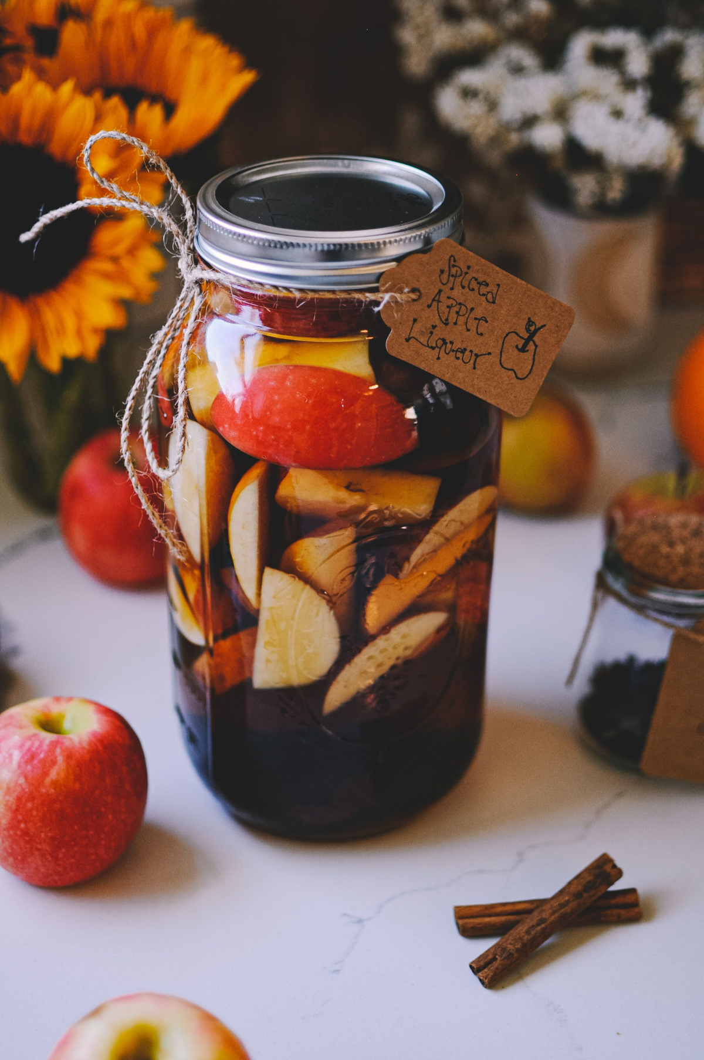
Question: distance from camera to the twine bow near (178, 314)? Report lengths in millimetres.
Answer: around 522 millimetres

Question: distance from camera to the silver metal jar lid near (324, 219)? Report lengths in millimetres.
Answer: around 501 millimetres

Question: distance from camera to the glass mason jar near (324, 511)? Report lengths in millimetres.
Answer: around 512 millimetres

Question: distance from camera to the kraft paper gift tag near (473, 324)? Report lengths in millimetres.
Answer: around 503 millimetres

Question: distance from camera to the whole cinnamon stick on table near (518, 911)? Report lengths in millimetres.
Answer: around 542 millimetres

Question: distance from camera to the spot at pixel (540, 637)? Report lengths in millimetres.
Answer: around 693 millimetres

